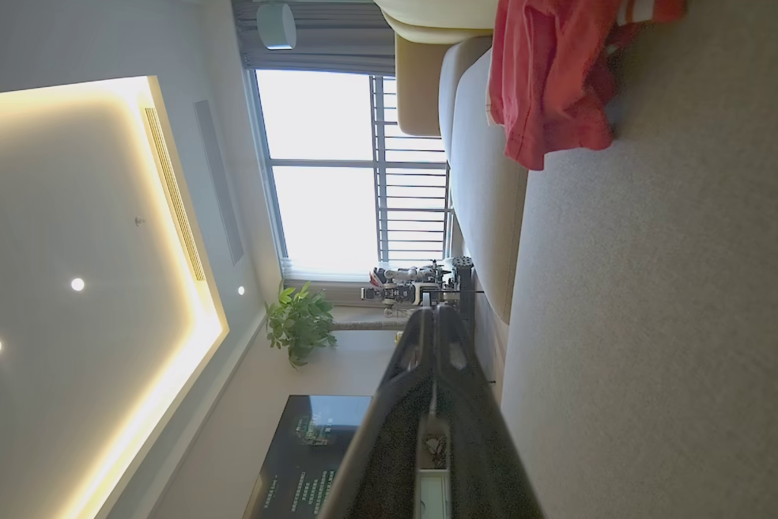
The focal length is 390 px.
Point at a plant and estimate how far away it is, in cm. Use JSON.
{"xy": [301, 320], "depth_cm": 387.2}
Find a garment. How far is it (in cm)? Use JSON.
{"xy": [555, 65], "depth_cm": 19.3}
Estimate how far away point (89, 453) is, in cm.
225.6
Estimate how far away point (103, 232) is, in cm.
238.1
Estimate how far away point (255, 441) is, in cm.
312.1
